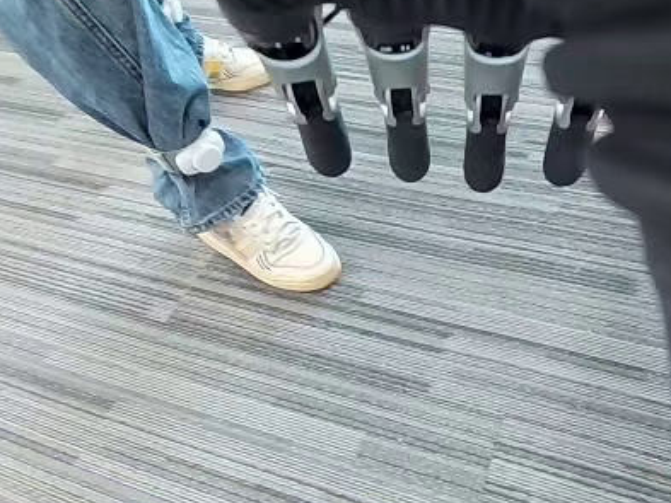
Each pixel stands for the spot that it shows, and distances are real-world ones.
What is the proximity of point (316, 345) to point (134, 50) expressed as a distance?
0.337 meters

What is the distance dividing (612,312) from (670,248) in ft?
1.840

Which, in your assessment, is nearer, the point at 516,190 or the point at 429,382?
the point at 429,382

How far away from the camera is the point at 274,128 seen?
89.3 centimetres

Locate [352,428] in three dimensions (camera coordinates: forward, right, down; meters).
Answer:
(0.549, 0.018, 0.185)

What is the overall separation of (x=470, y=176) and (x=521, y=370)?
0.408 m

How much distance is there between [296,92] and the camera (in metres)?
0.144

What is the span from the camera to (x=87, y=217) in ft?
2.832

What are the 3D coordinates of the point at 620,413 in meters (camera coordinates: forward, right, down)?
(0.481, 0.278, 0.159)

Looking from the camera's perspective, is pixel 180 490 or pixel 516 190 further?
pixel 516 190

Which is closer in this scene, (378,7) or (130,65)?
(378,7)

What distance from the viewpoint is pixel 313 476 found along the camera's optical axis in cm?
52.8

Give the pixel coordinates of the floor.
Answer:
(207,416)

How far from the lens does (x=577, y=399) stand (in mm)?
502

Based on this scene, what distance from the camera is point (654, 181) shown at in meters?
0.057

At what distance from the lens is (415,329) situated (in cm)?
60.5

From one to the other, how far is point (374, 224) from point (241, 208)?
176mm

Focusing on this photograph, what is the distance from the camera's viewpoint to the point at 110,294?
2.476ft
